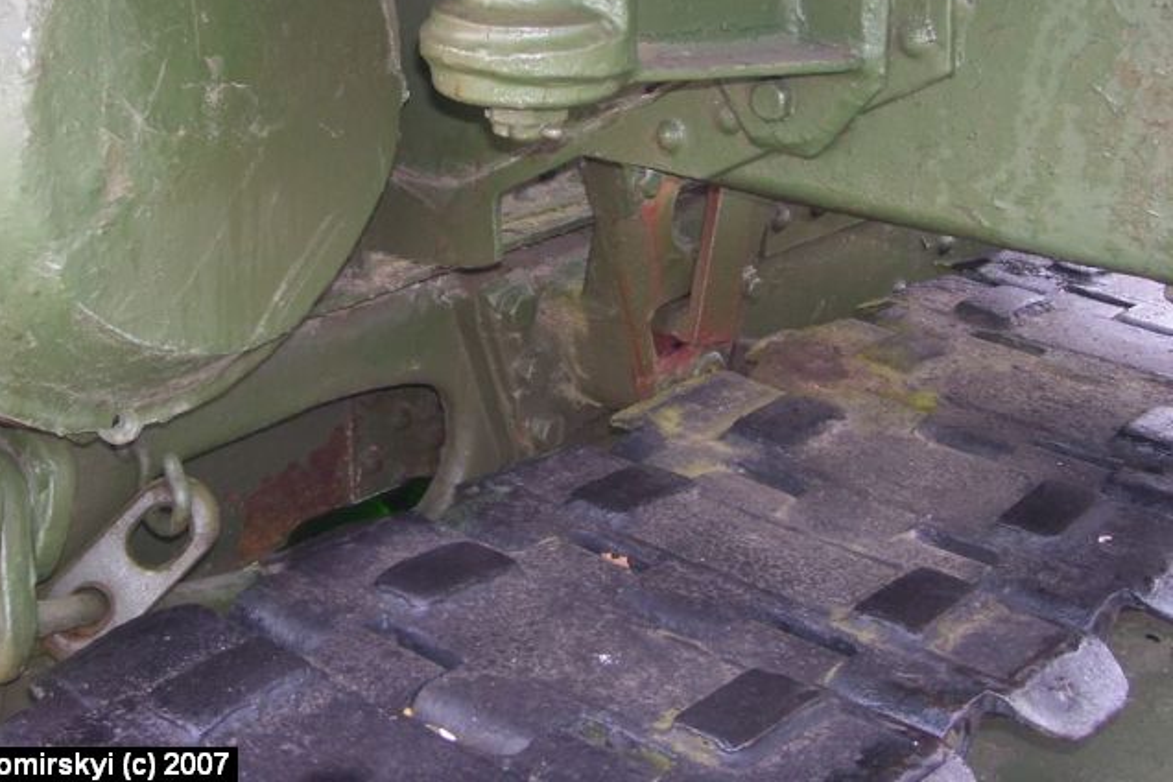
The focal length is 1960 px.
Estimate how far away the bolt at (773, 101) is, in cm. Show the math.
Endpoints: (748, 101), (792, 101)
Physical span ≈ 2.9 cm
Span in the image = 792 − 748 = 44 px
Distance = focal length × physical span ÷ span in the image = 1960 × 2.9 ÷ 44 = 129.2 cm
